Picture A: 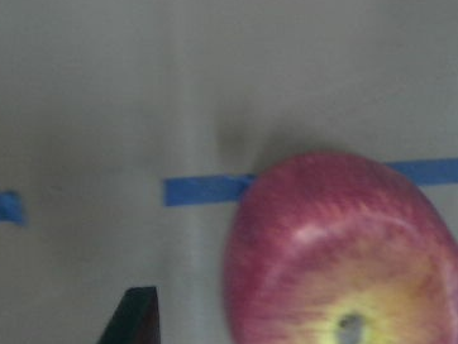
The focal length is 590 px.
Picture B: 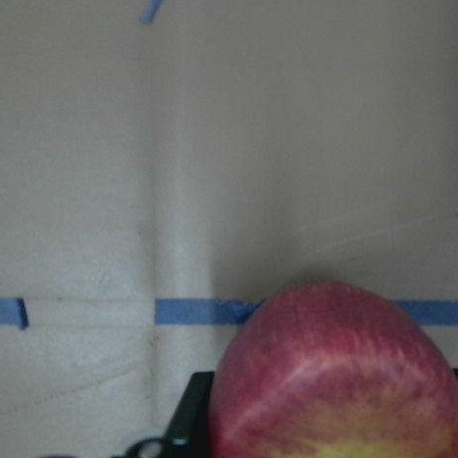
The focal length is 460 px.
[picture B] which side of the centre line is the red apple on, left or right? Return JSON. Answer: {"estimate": "right"}
